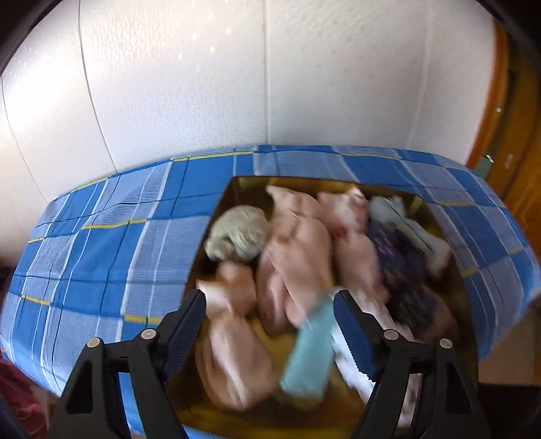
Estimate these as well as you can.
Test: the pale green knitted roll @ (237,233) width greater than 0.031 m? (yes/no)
Yes
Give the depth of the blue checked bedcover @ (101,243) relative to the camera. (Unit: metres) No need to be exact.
0.25 m
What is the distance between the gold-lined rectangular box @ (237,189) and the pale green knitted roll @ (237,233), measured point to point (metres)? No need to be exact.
0.10 m
